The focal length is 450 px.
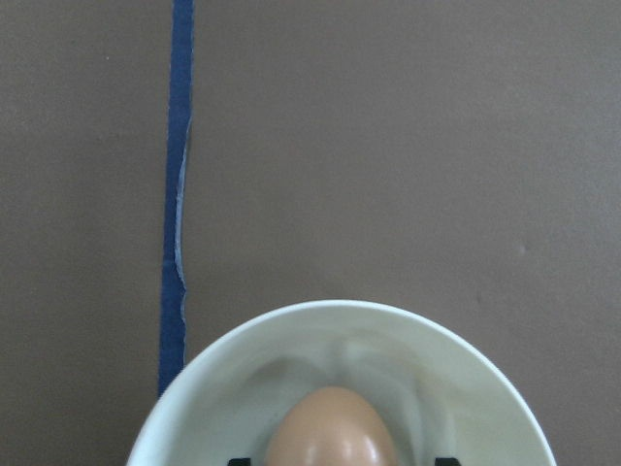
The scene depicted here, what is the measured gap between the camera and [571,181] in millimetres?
193

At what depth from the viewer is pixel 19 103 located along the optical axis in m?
0.195

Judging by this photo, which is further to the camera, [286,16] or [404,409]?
[286,16]

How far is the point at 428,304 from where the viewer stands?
181mm

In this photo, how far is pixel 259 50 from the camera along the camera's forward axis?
0.203 metres

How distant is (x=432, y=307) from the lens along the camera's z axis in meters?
0.181

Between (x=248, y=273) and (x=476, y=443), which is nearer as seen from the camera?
(x=476, y=443)

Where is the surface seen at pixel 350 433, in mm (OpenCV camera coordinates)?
(13, 66, 150)

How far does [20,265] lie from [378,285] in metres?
0.144

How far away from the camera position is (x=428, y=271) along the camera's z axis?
18.4 cm

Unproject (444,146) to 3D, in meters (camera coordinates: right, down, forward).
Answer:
(0.058, -0.039, 0.195)

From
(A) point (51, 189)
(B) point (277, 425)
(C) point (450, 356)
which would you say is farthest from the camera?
(A) point (51, 189)

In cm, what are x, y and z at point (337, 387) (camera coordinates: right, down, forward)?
(1.0, 5.6, 16.6)

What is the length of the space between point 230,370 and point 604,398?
0.472 ft

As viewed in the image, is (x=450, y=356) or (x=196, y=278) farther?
(x=196, y=278)

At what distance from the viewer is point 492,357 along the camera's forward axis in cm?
17.7

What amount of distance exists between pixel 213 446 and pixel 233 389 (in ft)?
0.069

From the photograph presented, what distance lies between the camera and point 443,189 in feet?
0.627

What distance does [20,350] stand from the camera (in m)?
0.174

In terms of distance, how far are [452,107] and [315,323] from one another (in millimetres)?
116

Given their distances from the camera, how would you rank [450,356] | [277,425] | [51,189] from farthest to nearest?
[51,189] → [277,425] → [450,356]

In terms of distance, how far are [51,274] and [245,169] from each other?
0.290ft

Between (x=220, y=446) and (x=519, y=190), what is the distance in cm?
15.6
